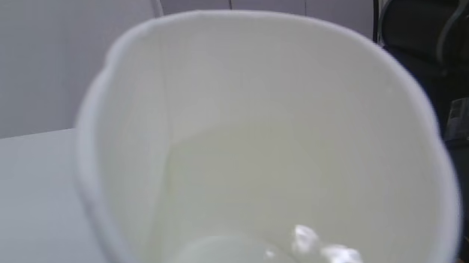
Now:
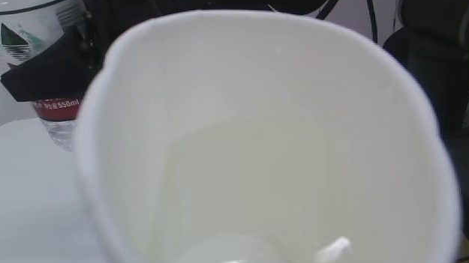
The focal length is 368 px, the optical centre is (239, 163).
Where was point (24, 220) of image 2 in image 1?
[10, 240]
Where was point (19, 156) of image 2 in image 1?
[5, 175]
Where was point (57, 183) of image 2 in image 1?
[44, 201]
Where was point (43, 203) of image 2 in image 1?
[29, 222]
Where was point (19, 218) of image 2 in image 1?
[4, 238]
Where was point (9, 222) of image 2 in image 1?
out of view
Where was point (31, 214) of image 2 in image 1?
[17, 234]
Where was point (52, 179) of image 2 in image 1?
[38, 197]
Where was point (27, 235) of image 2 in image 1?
[13, 255]
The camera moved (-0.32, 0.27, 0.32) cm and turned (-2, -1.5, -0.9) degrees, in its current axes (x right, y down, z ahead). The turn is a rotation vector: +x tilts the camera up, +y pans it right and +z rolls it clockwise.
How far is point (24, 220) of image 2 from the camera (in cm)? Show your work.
Match in image 1: (10, 240)
Lens distortion: small
With the camera's turn undone = (10, 240) rotated by (2, 1.5, 0.9) degrees = (24, 222)
Shift in y = 222 - 220 = 2 px, too small to triangulate
Depth ≈ 44.3 cm
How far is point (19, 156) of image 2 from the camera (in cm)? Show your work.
Match in image 1: (5, 175)
Lens distortion: small
With the camera's turn undone = (5, 175) rotated by (2, 1.5, 0.9) degrees = (18, 159)
Shift in y = 159 - 156 = 3 px, too small to triangulate
Depth ≈ 54.9 cm
